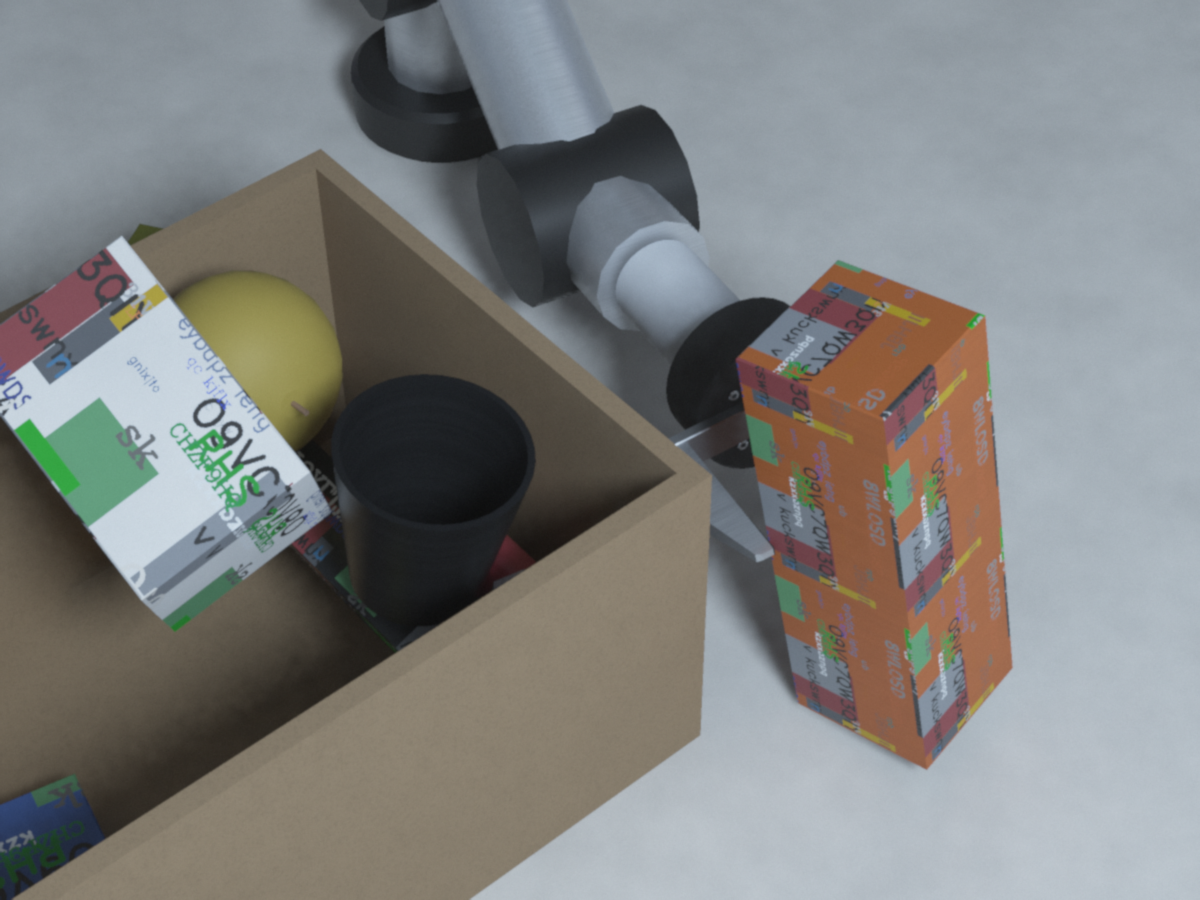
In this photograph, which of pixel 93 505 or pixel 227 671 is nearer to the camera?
pixel 93 505

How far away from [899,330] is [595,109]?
11.77 inches

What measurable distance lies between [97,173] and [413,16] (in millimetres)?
201

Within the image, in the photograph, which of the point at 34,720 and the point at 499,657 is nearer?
the point at 499,657

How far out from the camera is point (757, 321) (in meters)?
0.988

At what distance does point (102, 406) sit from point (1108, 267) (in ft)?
1.914

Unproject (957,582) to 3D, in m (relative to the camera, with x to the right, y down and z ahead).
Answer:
(0.146, 0.054, 0.930)

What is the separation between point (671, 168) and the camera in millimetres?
1100

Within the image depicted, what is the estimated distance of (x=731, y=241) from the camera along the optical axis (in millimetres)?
1228

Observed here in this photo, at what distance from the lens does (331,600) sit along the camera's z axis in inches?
41.54

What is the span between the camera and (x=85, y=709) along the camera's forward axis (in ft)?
3.324

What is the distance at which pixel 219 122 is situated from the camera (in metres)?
1.300

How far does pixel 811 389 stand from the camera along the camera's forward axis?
851mm

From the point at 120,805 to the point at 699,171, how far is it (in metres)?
0.496

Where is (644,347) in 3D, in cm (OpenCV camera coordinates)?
(2.3, -5.3, 117.2)

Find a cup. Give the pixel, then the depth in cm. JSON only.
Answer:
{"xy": [427, 478], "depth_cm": 93.8}

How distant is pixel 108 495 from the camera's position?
0.850 metres

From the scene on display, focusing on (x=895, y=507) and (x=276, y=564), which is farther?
(x=276, y=564)
